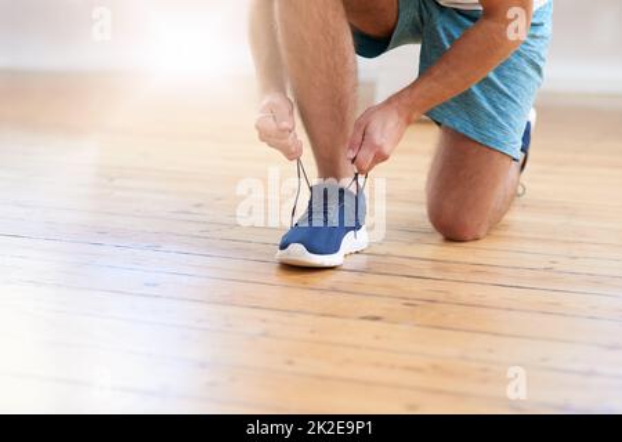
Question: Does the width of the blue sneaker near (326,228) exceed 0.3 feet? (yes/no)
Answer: yes

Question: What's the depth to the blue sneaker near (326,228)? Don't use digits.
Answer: ten feet

